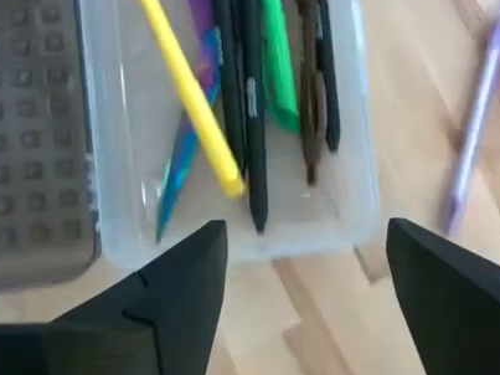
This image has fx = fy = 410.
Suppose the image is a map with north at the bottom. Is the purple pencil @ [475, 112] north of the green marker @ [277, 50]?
yes
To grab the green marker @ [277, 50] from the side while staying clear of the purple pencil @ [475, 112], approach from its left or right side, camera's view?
left
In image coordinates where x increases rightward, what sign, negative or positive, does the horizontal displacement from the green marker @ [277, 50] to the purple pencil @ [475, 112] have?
positive
